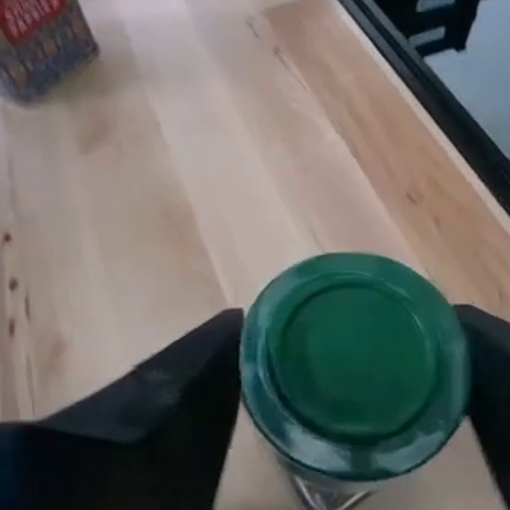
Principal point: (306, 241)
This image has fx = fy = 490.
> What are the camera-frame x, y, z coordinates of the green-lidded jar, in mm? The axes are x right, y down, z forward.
[9, 18, 89]
